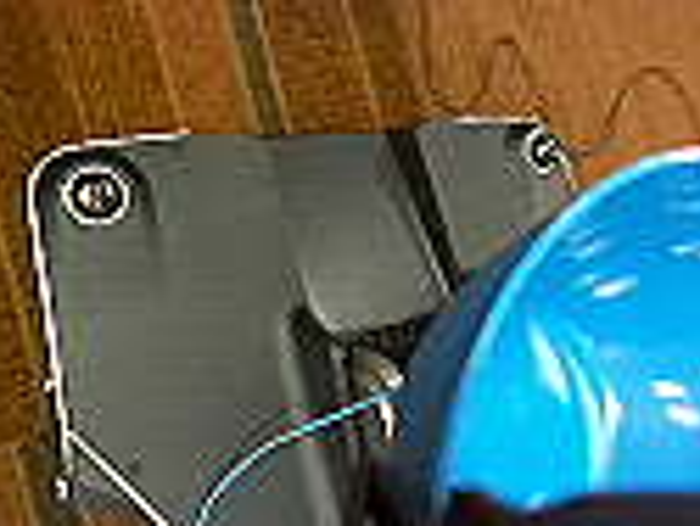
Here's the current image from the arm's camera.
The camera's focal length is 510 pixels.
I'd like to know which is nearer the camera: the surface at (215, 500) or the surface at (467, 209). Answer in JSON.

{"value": "surface at (215, 500)"}

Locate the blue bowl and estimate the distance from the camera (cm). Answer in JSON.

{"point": [630, 349], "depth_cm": 18}

